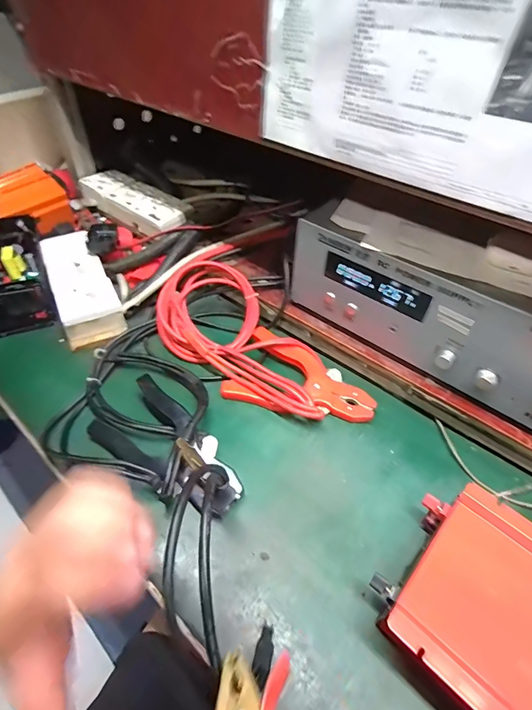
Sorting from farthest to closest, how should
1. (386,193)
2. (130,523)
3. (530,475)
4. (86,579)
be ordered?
(386,193) → (530,475) → (130,523) → (86,579)

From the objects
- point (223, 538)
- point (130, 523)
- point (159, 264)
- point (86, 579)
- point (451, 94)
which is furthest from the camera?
point (159, 264)

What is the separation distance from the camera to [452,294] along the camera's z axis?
0.426 metres

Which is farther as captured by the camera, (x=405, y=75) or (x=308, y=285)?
(x=308, y=285)

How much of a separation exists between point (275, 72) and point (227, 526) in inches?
19.05

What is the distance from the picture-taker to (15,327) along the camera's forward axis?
0.612 meters

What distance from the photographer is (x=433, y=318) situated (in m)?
0.454

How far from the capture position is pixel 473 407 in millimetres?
476

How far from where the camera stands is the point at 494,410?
18.56 inches

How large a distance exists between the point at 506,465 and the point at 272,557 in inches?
12.66

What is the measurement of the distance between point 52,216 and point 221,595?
0.758 meters

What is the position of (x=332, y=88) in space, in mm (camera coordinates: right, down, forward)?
(63, -250, 360)

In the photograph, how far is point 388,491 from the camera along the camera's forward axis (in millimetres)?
465

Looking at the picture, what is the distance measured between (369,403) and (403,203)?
11.46 inches

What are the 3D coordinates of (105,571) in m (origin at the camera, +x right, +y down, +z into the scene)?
(-0.081, 0.109, 0.191)

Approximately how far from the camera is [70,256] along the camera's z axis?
66.9 cm

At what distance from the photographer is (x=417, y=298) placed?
18.04 inches

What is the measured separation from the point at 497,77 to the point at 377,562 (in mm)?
444

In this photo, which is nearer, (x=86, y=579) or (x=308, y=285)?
(x=86, y=579)

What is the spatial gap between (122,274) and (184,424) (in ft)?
1.215

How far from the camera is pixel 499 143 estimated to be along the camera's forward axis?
0.314 metres

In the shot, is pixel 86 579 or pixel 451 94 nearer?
pixel 86 579

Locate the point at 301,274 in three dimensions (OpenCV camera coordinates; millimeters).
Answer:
(52, -116, 554)
